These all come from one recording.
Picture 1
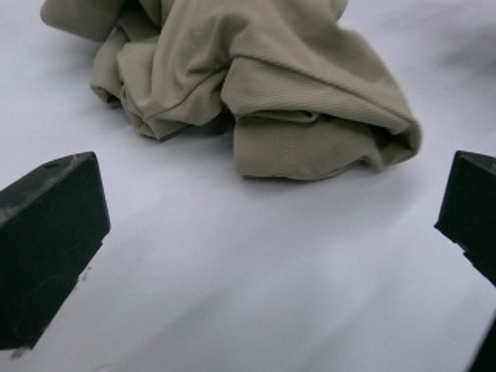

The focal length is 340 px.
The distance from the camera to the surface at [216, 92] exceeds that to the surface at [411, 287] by 2.9 cm.
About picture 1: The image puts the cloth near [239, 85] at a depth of 14.5 cm.
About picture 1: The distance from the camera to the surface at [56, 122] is 17.7 cm.
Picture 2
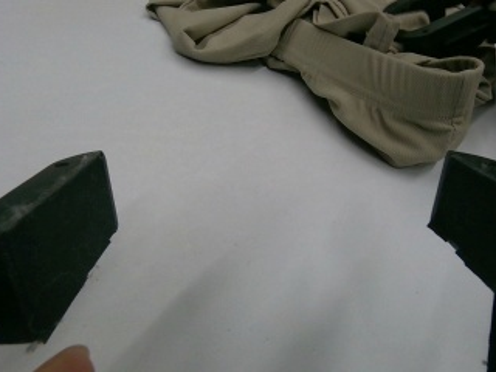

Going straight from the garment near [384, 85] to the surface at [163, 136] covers 12.4 cm.
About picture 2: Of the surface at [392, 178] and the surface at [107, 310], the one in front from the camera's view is the surface at [107, 310].
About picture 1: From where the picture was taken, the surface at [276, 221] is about 15.0 cm away.
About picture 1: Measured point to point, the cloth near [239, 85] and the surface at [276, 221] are 6.1 cm apart.
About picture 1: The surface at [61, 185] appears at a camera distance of 7.0 cm.
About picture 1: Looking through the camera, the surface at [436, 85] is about 23.5 cm away.
